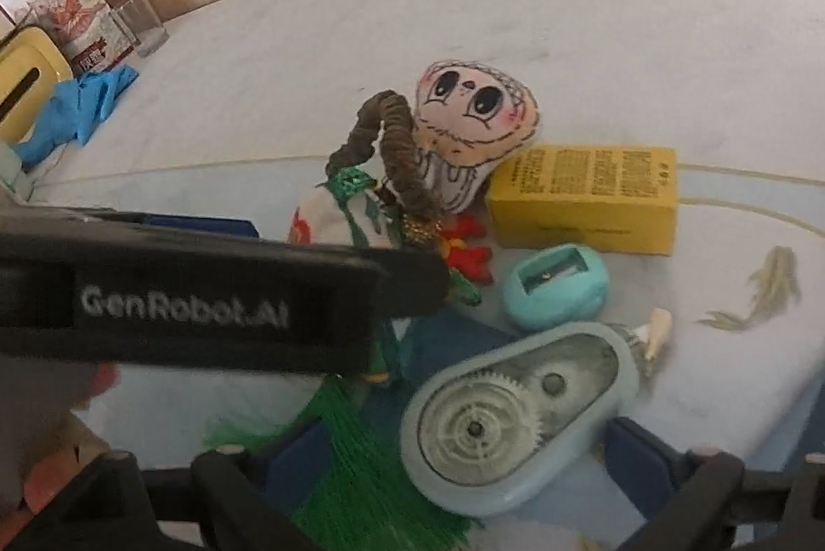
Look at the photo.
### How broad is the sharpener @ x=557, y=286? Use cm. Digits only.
3.9

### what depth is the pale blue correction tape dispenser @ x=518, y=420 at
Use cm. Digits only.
16.4

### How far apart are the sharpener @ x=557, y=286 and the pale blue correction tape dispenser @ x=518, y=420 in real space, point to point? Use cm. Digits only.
4.8

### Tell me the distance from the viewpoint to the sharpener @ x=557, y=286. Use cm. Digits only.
18.0

